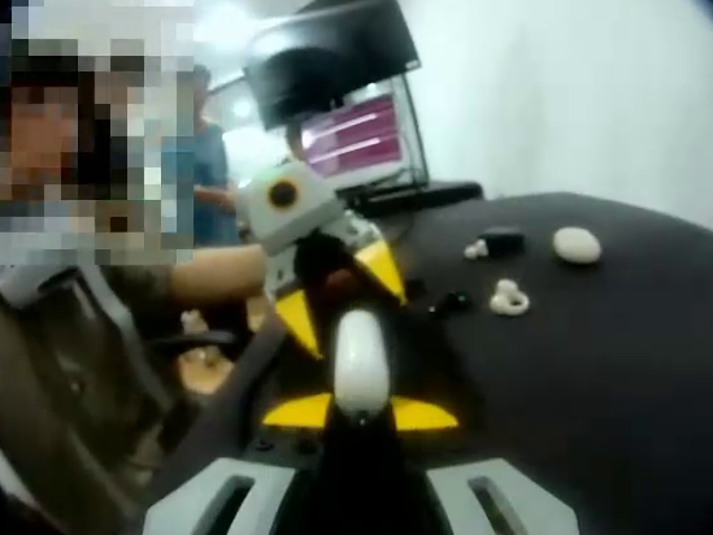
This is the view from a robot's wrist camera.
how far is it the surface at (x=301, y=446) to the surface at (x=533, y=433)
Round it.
Approx. 9 centimetres.

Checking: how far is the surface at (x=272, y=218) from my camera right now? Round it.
Approx. 22 centimetres.

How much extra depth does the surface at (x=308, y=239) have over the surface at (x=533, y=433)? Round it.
Approx. 15 centimetres.

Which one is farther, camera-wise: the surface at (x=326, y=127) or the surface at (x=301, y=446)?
The surface at (x=326, y=127).

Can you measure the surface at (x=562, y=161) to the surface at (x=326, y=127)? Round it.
Approx. 75 centimetres.

